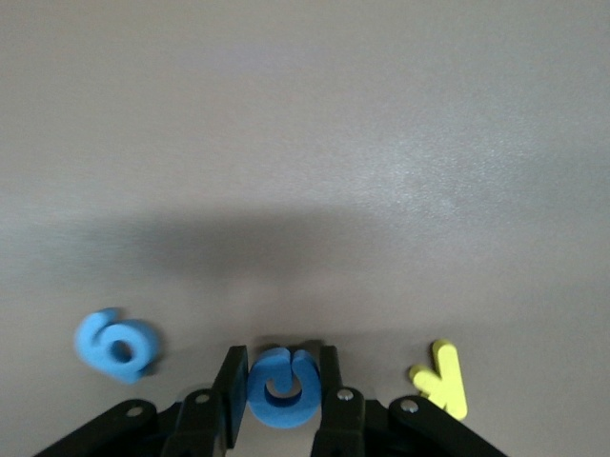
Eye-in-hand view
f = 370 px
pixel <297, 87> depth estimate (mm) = 159
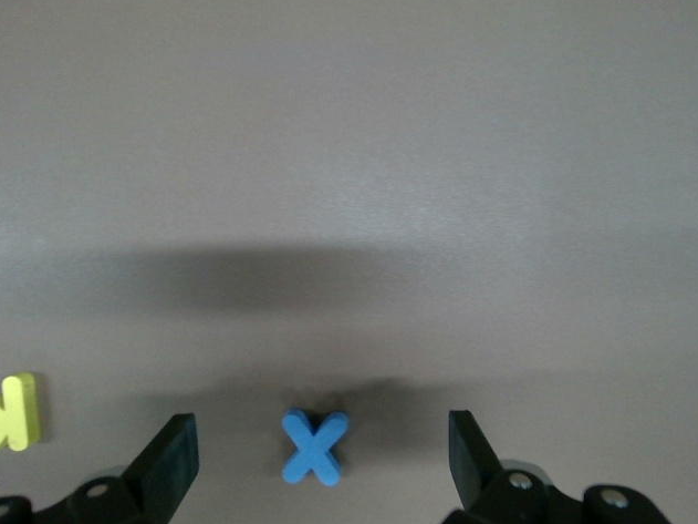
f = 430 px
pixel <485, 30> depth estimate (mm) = 191
